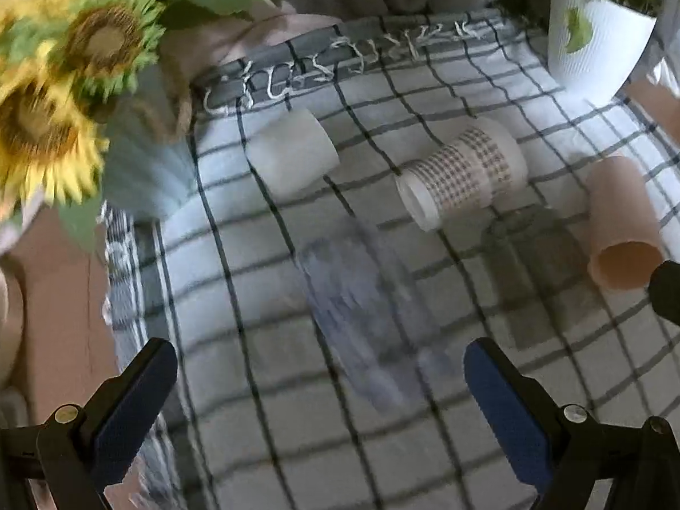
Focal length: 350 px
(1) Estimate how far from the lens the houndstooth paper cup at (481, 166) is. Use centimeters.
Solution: 24.3 centimeters.
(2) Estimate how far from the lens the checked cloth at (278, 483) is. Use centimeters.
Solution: 21.2 centimeters.
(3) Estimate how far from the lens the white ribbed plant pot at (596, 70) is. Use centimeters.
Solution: 29.0 centimeters.
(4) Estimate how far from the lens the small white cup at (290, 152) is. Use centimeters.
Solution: 28.6 centimeters.
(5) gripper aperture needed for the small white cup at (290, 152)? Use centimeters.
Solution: 6.6 centimeters.
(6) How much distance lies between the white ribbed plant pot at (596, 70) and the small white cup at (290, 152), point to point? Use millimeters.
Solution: 383 millimeters.
